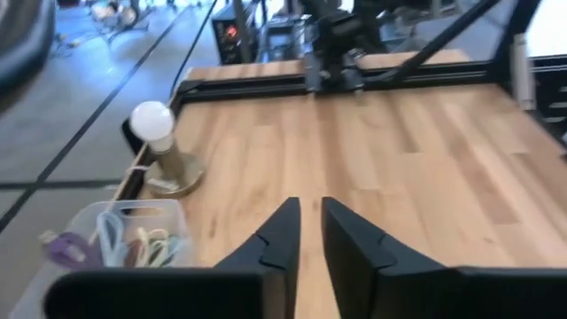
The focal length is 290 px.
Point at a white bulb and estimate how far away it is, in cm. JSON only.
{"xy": [152, 120], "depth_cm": 40.5}
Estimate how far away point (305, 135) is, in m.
0.568
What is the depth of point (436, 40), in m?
0.595
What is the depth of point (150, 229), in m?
0.395
